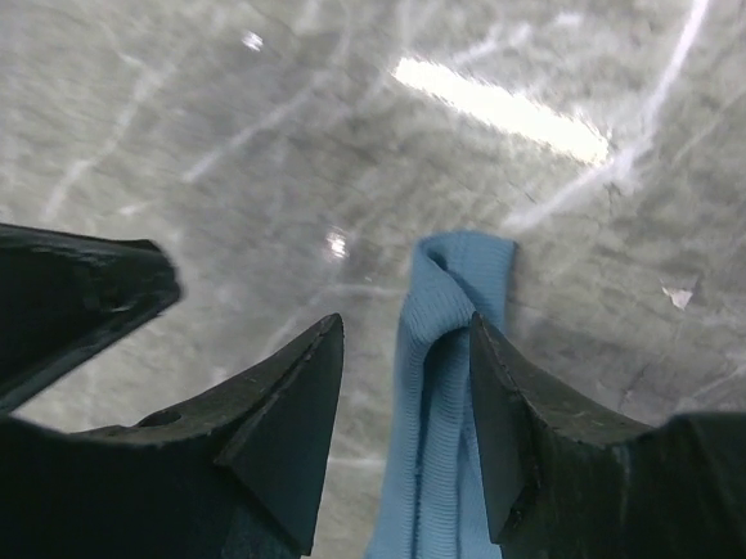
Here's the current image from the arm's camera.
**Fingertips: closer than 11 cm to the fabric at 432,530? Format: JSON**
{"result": true}

